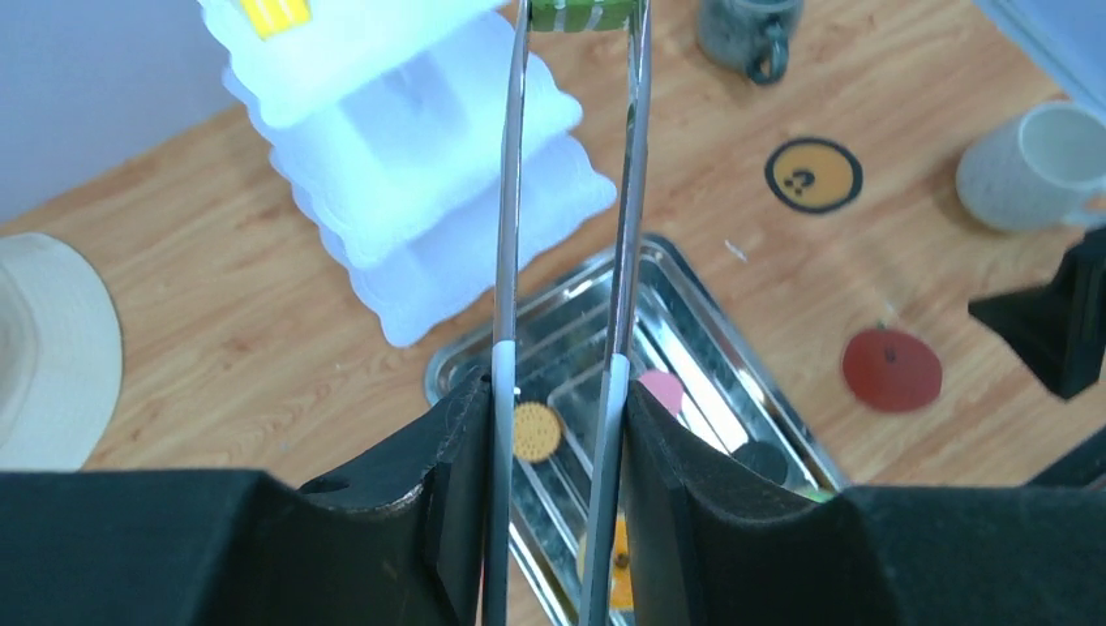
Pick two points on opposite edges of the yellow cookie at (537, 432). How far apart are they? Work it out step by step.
Physical size ≈ 4.9 cm
Opposite edges: (537, 403), (537, 462)
Apparent size = 462 - 403 = 59 px
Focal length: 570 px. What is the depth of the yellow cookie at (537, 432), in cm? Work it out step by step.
Depth = focal length × physical size / apparent size = 570 × 4.9 / 59 = 47.3 cm
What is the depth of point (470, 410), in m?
0.111
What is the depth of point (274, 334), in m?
0.515
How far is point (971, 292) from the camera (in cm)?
50.5
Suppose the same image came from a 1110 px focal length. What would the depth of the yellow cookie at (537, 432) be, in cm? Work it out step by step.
Depth = focal length × physical size / apparent size = 1110 × 4.9 / 59 = 92.2 cm
